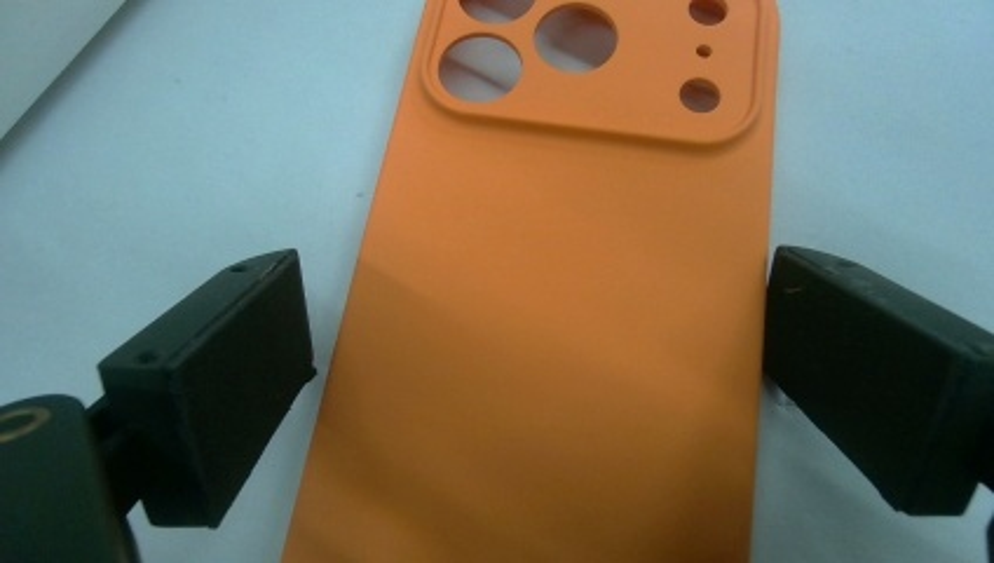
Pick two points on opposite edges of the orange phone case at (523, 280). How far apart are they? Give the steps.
Real size ≈ 7.4 cm
Edge pixels: (355, 273), (763, 292)
Size in pixels = sqrt((763 - 355)^2 + (292 - 273)^2) = 408 px
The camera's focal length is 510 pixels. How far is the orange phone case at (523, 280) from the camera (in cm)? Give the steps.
Depth = focal length * real size / size in pixels = 510 * 7.4 / 408 = 9.2 cm
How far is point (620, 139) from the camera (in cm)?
9.9
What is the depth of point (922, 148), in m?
0.106
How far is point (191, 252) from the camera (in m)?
0.112
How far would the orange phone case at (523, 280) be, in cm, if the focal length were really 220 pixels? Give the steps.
Depth = focal length * real size / size in pixels = 220 * 7.4 / 408 = 4.0 cm
